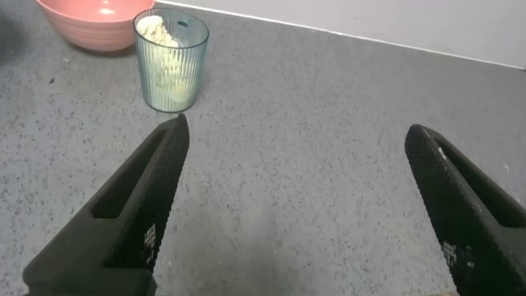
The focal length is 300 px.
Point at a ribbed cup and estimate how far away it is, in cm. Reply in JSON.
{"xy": [170, 63], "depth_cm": 33.4}
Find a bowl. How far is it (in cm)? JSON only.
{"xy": [91, 4], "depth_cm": 46.0}
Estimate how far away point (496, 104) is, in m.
0.684
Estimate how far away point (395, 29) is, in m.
0.716
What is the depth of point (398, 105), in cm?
56.7
